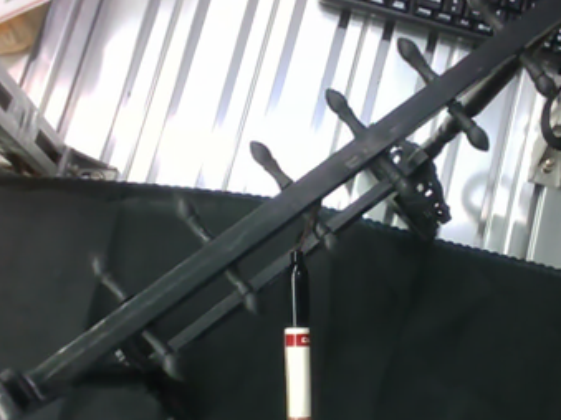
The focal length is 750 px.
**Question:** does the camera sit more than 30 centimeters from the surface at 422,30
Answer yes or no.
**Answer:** Yes

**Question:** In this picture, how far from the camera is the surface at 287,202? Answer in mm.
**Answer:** 270

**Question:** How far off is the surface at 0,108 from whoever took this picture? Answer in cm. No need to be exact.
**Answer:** 44

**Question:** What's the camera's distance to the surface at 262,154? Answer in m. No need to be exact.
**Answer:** 0.28

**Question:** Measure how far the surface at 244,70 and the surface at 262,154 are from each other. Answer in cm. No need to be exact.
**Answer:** 39

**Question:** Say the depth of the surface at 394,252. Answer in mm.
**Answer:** 621

